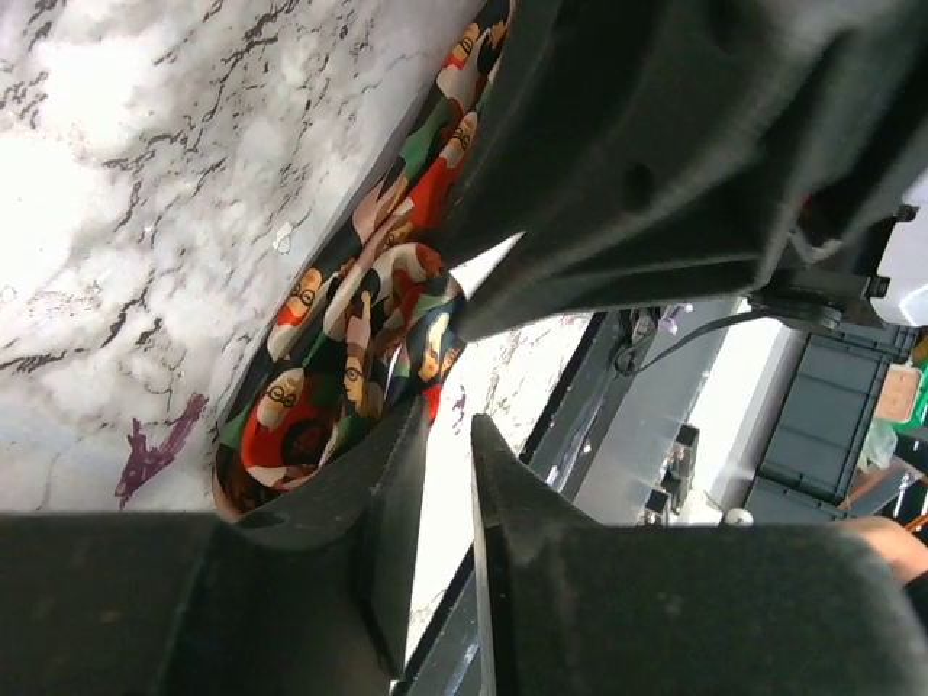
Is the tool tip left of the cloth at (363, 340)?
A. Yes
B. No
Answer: B. No
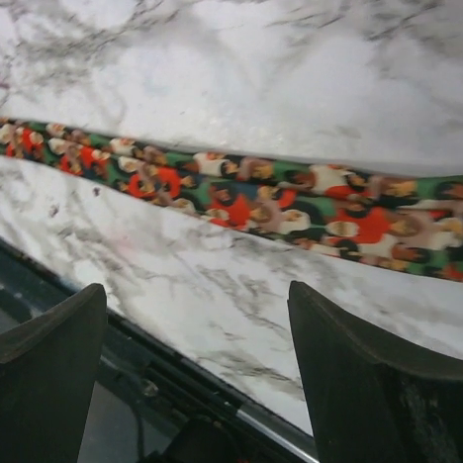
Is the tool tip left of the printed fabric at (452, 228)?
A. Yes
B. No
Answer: A. Yes
